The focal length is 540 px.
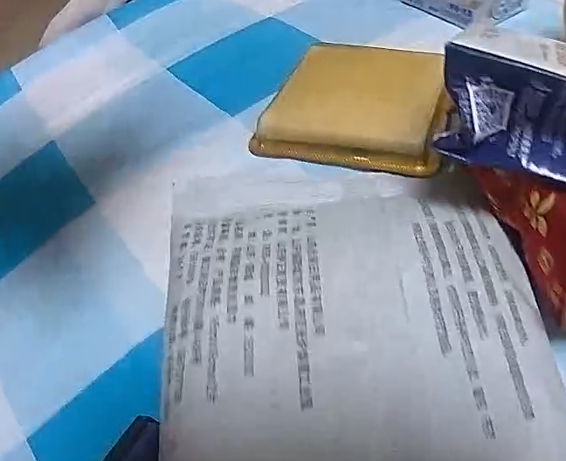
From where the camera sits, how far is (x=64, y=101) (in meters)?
0.223

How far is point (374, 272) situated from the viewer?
12.8 centimetres

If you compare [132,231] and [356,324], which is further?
[132,231]

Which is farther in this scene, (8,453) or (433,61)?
(433,61)

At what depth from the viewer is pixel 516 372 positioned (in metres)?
0.100

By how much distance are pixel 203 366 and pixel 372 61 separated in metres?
0.126

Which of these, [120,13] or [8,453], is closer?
[8,453]

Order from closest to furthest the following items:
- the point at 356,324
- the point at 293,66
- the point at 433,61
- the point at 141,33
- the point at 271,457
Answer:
the point at 271,457 < the point at 356,324 < the point at 433,61 < the point at 293,66 < the point at 141,33

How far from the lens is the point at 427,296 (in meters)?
0.119

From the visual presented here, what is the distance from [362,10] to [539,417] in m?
0.200

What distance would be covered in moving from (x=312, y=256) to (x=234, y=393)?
0.043 meters

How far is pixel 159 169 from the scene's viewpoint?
0.591ft

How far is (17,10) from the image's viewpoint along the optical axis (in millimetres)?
1676

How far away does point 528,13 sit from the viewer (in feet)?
0.714

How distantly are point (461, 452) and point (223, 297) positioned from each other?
6.7 cm

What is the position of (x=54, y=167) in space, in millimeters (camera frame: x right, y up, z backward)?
(-89, 25, -194)

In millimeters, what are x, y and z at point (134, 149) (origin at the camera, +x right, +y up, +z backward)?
(-55, 30, -190)

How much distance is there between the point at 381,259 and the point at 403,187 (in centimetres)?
3.3

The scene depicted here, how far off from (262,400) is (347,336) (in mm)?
24

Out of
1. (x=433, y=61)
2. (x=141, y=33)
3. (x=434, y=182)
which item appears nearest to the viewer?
(x=434, y=182)

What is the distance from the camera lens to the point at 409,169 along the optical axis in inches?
6.16

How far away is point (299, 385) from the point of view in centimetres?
10.7

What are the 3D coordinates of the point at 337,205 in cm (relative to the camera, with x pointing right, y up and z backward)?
(1.5, 0.7, -15.1)
